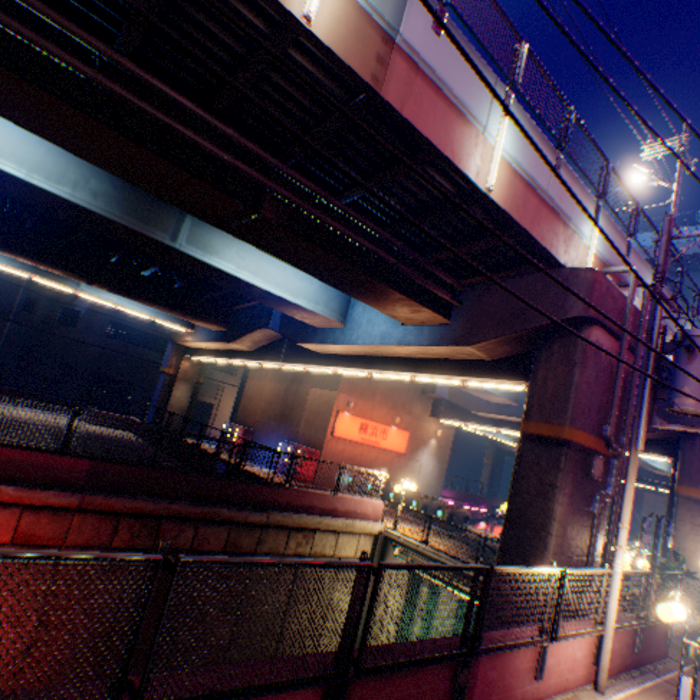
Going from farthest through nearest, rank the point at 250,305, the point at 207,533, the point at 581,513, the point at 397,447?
the point at 397,447 > the point at 250,305 > the point at 207,533 > the point at 581,513

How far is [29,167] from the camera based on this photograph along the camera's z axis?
12.2m

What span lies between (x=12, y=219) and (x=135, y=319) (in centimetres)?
2389

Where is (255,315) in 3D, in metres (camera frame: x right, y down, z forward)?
(-5.24, -1.89, 25.48)

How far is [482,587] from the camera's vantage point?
6.30 meters

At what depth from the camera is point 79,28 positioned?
7892 mm

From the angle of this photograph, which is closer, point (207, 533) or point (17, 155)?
point (17, 155)

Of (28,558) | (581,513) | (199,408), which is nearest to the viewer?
(28,558)

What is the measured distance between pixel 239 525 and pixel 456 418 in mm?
20053

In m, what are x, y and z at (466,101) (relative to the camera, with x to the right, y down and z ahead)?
(2.41, -5.13, 9.59)

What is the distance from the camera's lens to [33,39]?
24.5 feet

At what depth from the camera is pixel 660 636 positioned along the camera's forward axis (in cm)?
1157

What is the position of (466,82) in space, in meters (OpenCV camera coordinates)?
(2.41, -5.51, 9.58)

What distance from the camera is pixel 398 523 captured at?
838 inches

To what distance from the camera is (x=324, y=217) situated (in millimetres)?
11157

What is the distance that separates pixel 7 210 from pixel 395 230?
61.1 ft

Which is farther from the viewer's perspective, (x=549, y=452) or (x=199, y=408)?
(x=199, y=408)

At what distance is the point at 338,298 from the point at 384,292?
539 centimetres

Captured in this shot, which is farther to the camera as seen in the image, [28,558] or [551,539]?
[551,539]

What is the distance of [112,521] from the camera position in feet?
43.0

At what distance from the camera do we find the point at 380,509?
791 inches

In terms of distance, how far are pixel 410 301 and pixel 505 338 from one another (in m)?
2.96

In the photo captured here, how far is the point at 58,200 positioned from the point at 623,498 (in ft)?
52.5
